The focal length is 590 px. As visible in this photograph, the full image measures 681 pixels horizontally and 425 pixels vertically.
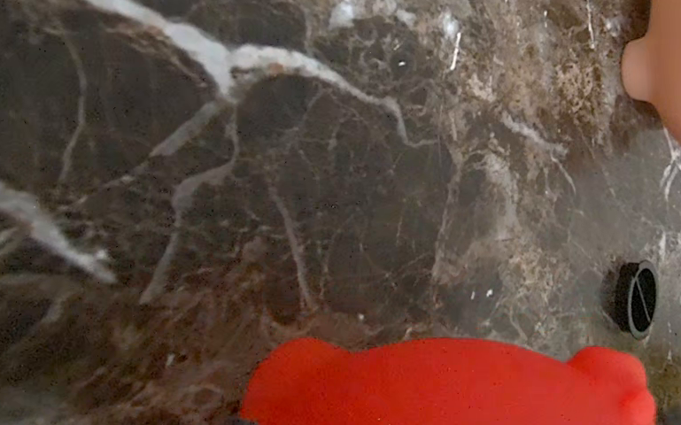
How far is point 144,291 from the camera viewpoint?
136 mm

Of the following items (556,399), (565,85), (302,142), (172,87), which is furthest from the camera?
(565,85)

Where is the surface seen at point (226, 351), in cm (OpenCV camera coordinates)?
(-2.4, 2.8, 15.0)

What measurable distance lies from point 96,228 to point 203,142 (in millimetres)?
26

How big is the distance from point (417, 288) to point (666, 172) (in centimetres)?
19.9

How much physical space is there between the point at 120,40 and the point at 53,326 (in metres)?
0.05

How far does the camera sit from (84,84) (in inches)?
4.88

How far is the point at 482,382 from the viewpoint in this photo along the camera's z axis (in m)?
0.12

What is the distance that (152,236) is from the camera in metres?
0.14

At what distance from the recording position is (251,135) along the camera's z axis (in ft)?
0.48

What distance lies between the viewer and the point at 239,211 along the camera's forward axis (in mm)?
147

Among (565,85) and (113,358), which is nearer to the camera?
(113,358)

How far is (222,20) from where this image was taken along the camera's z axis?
0.456 feet

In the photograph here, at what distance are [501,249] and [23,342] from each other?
5.69 inches

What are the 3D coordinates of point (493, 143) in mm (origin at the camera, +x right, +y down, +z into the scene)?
(55, -23, 204)

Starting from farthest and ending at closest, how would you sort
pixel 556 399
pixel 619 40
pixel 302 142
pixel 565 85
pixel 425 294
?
pixel 619 40
pixel 565 85
pixel 425 294
pixel 302 142
pixel 556 399

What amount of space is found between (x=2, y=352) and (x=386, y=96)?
0.10 meters

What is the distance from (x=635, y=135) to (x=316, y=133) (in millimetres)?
193

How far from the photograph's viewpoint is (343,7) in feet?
0.52

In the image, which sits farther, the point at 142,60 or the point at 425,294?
the point at 425,294

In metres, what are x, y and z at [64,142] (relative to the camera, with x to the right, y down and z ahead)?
(-0.051, -0.014, 0.123)

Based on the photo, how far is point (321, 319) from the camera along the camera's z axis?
0.17 m

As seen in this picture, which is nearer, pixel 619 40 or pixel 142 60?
pixel 142 60
